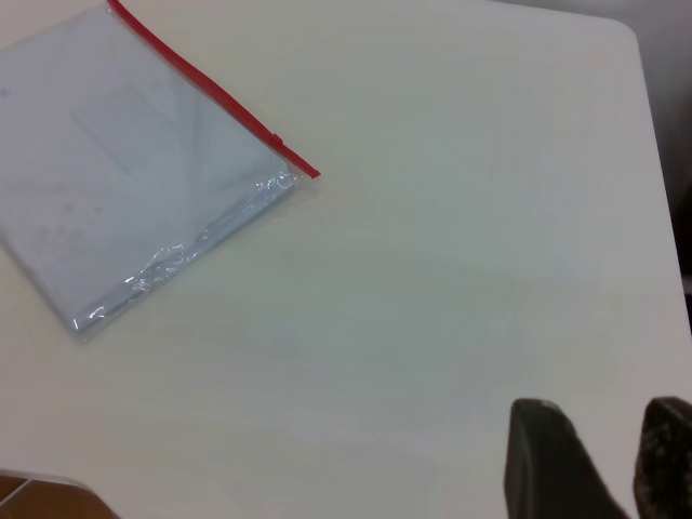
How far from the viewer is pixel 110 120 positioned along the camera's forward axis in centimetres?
58.8

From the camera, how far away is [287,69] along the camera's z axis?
0.63 m

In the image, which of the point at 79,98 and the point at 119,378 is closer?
the point at 119,378

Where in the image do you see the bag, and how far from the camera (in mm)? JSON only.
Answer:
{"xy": [142, 184], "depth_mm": 556}

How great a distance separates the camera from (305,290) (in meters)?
0.52

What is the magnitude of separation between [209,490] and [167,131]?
1.029 ft

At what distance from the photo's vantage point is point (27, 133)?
576mm

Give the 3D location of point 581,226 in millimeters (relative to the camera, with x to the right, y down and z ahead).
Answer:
(204, -33, 562)

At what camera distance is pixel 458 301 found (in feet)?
1.70

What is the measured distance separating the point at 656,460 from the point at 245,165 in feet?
1.59

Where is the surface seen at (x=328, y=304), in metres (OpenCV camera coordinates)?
(-0.009, 0.031, 0.510)

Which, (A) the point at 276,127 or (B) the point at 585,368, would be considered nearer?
(B) the point at 585,368

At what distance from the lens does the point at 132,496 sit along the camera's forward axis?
1.419 ft

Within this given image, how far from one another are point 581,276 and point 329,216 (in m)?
0.21

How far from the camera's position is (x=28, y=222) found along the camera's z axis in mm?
531

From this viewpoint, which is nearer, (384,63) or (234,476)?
(234,476)

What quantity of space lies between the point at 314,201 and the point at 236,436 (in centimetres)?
20.7

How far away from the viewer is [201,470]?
0.44 metres
